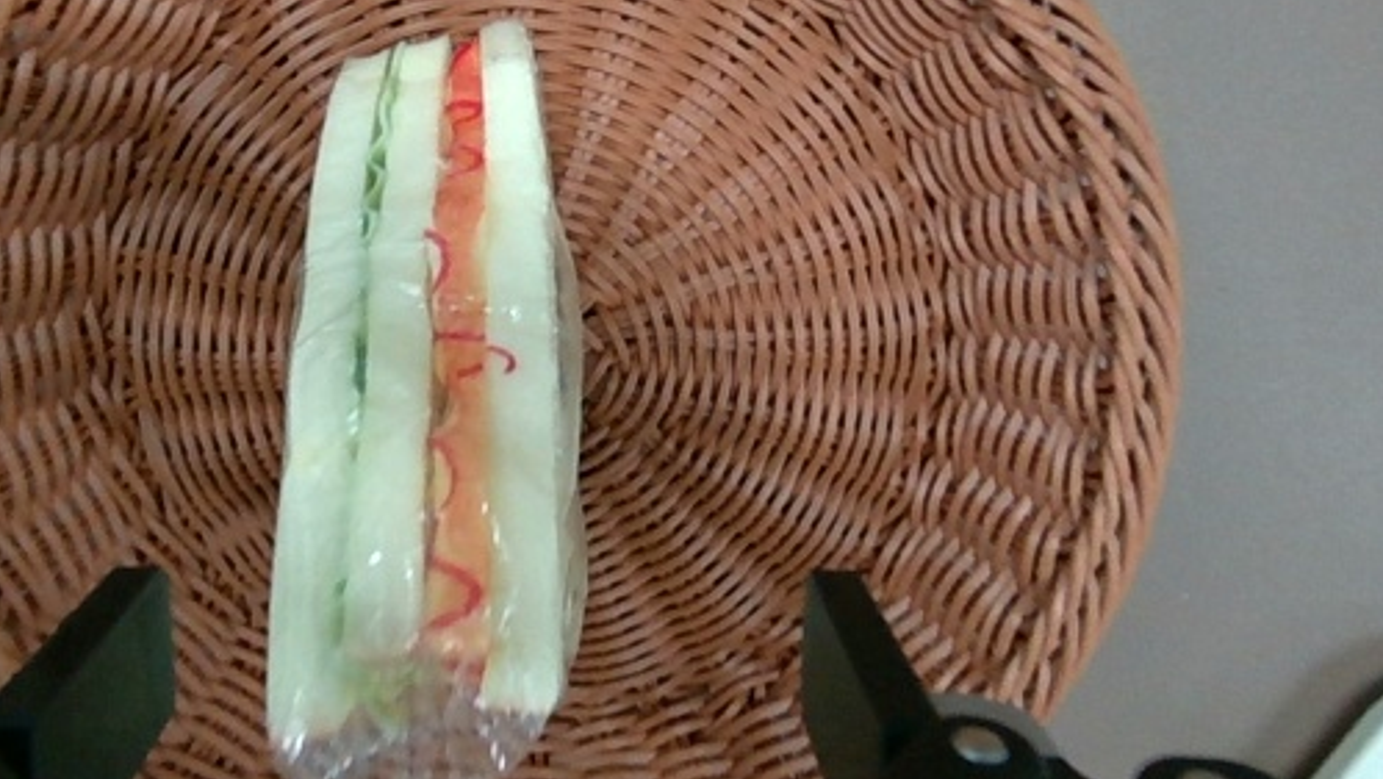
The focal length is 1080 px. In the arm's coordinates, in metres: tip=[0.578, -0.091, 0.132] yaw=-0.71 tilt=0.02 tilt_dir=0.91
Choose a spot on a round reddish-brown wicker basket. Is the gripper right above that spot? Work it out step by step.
Round reddish-brown wicker basket: at (846, 117)
Where the gripper would land: (502, 539)
Gap right in the image: about 0.082 m
Gap up in the image: about 0.066 m
Image right, in the arm's axes = (cos(yaw), sin(yaw)) = (cos(-0.71), sin(-0.71)) = (0.758, -0.652)
Image up, in the arm's axes = (-sin(yaw), cos(yaw)) = (0.652, 0.758)
Move = gap right * image right + gap up * image up = 0.082 * (0.758, -0.652) + 0.066 * (0.652, 0.758) = (0.105, -0.003) m
New position = tip + move = (0.578, -0.091) + (0.105, -0.003) = (0.683, -0.094) m
Distance to move = sqrt(0.105^2 + (-0.003)^2) = 0.105 m
Lined up (within 0.02 m)? 0.105 >= 0.02, so no
